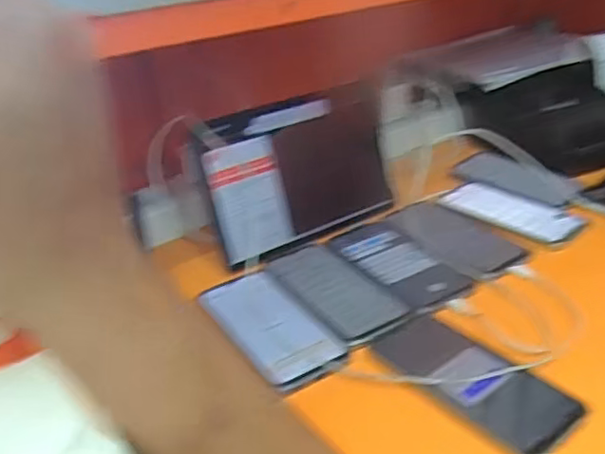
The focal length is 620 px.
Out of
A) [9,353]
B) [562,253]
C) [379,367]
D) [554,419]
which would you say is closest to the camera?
[9,353]

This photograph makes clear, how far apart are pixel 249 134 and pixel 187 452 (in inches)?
19.89

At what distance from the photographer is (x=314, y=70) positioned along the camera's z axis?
1.023 metres

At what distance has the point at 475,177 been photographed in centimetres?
82.1

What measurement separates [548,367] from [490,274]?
0.154 metres

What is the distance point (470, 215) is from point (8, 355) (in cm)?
61.7

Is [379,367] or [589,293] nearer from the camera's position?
[379,367]

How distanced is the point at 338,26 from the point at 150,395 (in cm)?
92.8

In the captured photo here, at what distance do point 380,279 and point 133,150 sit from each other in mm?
348

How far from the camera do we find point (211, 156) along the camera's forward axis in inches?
25.25

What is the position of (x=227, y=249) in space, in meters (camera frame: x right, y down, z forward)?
(-0.080, 0.024, 0.662)

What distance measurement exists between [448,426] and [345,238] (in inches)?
11.57

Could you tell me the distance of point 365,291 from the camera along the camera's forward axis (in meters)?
0.619

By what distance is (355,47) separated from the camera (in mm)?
1060

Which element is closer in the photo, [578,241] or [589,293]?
[589,293]

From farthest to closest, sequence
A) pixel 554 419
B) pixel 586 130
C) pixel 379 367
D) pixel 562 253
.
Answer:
pixel 586 130 > pixel 562 253 > pixel 379 367 > pixel 554 419

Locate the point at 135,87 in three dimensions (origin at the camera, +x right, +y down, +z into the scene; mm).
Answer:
(-204, -170, 757)

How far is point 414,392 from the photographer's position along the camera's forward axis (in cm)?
49.2

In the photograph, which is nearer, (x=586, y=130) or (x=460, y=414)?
(x=460, y=414)

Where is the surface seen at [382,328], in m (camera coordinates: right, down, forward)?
(0.073, 0.092, 0.563)

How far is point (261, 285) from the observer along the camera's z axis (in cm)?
63.8

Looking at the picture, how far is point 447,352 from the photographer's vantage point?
0.526m

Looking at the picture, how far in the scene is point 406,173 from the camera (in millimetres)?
763
